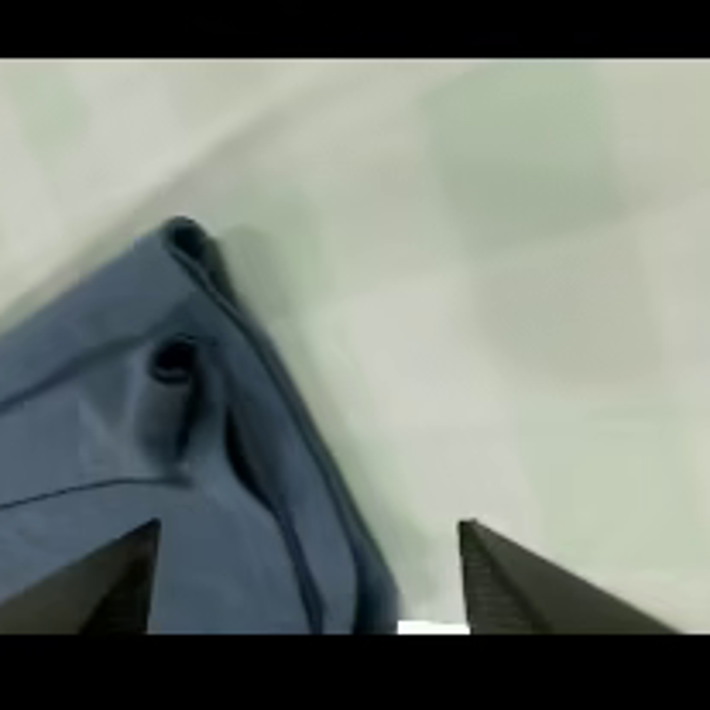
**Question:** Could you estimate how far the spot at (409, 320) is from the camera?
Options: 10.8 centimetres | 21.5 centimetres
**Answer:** 21.5 centimetres

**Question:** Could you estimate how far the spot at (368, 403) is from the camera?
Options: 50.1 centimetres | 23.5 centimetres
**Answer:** 23.5 centimetres

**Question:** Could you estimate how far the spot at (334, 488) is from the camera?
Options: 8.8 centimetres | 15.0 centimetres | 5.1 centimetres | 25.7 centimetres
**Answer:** 25.7 centimetres

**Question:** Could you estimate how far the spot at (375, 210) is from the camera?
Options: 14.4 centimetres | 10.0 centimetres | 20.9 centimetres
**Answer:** 20.9 centimetres

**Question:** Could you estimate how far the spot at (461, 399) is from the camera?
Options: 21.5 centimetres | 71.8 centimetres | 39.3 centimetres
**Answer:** 21.5 centimetres

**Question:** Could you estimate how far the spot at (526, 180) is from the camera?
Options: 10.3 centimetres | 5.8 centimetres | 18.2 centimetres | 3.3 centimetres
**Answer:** 18.2 centimetres

